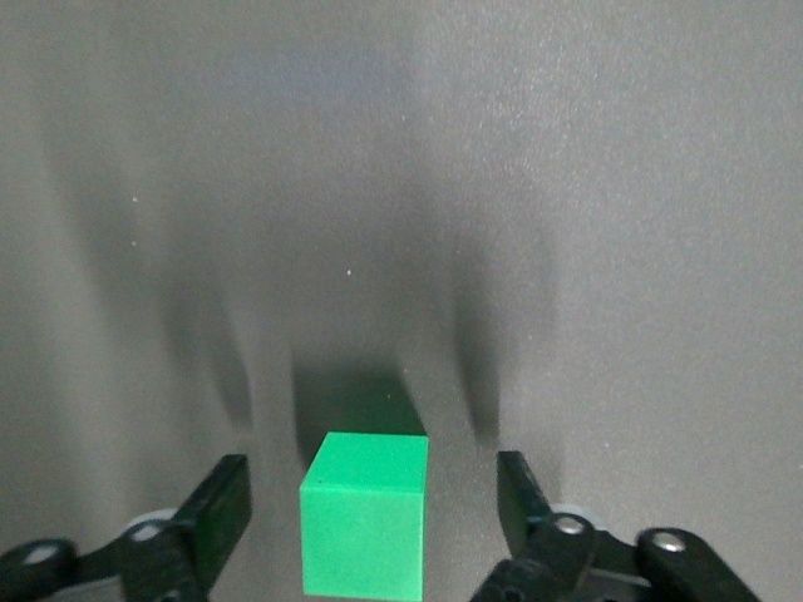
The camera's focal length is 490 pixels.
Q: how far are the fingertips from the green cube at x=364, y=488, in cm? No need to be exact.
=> 3 centimetres
